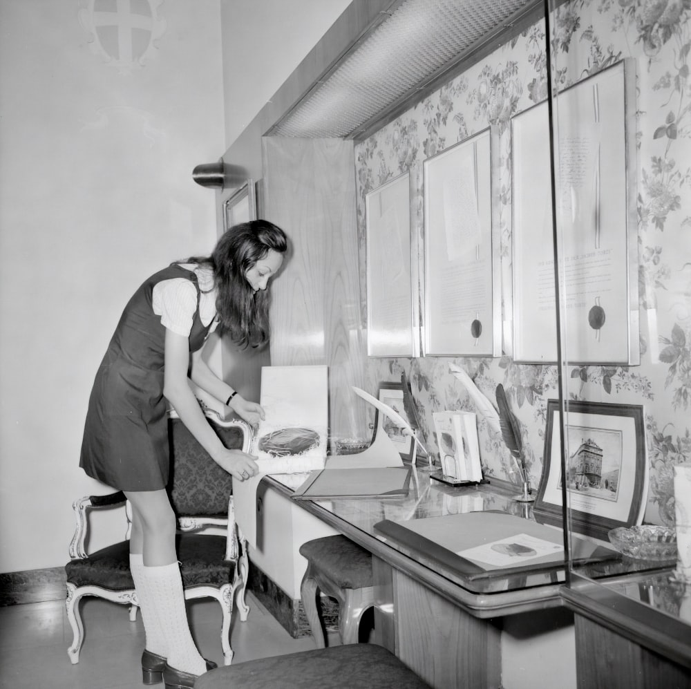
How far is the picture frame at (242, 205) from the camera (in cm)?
339.3
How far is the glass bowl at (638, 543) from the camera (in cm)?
107.1
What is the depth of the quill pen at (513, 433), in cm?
188.0
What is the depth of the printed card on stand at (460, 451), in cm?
203.3
